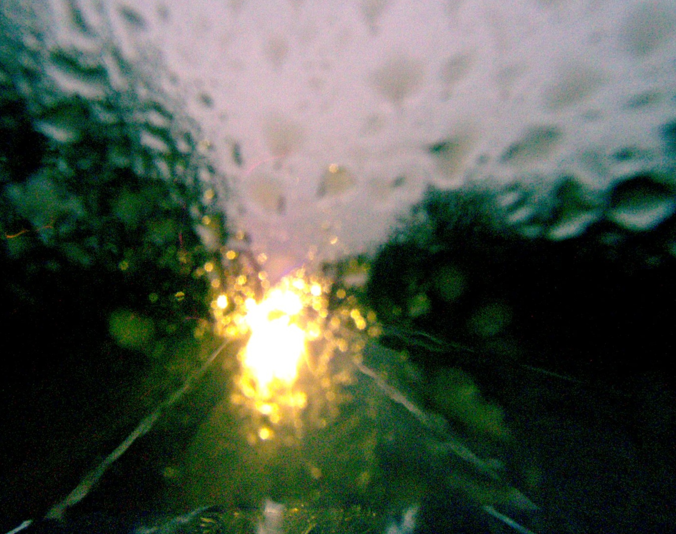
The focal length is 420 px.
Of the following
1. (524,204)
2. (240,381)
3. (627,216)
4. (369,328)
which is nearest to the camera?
(240,381)

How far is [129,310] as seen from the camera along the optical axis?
22.1 meters

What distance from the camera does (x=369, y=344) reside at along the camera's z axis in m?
13.2

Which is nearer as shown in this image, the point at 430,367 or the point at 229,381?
the point at 229,381

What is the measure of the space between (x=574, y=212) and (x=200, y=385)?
23.9 meters

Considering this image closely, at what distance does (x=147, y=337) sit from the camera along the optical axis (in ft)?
57.0

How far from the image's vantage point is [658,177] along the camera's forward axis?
3024cm

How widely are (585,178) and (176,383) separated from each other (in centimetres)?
2483

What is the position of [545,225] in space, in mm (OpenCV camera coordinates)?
(12894, -2483, 29125)

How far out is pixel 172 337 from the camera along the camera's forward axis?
16.8 m

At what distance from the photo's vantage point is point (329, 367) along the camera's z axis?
9.09 metres

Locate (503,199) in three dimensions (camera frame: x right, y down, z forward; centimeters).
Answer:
(1115, -455, 3136)

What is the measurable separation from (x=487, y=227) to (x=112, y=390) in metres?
26.8

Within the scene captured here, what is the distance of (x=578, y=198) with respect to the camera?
25.0m

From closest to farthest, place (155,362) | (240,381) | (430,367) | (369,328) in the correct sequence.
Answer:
(240,381), (430,367), (155,362), (369,328)

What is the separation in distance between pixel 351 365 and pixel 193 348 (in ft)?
20.5

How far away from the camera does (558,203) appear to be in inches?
961

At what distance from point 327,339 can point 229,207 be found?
1252 inches

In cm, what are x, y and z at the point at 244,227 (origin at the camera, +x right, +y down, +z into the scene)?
(-985, -405, 4225)

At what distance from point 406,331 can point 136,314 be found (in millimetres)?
16384

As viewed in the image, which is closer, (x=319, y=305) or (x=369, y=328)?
(x=369, y=328)

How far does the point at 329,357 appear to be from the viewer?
1044 cm

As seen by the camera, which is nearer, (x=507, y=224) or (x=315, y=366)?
(x=315, y=366)
